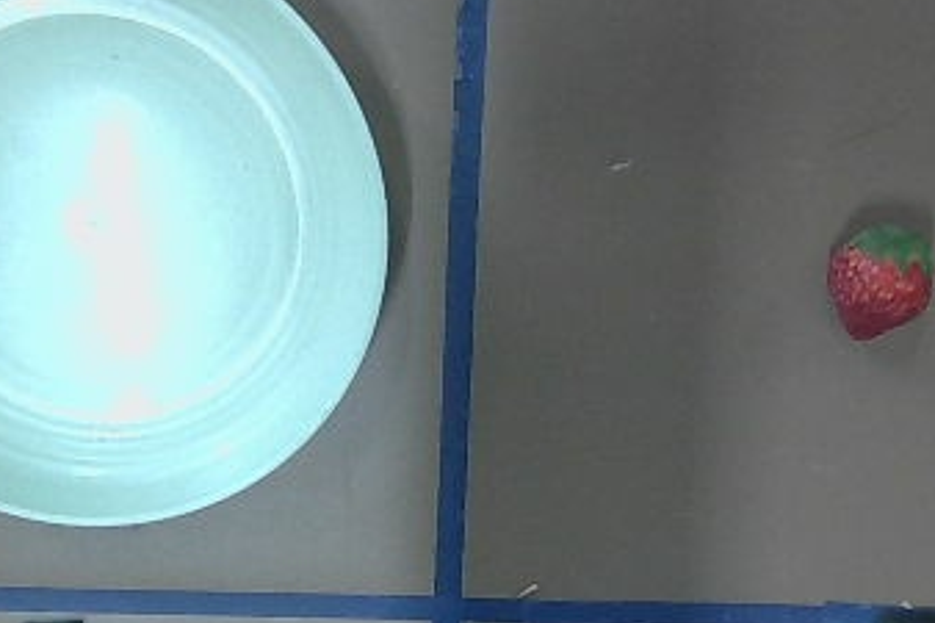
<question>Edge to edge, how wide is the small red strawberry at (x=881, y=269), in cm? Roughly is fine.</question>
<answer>3 centimetres or so.</answer>
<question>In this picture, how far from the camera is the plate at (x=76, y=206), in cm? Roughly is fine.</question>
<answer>It's roughly 43 centimetres from the lens.</answer>
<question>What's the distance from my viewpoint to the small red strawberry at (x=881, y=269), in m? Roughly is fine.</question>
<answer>The depth is 0.41 metres.</answer>
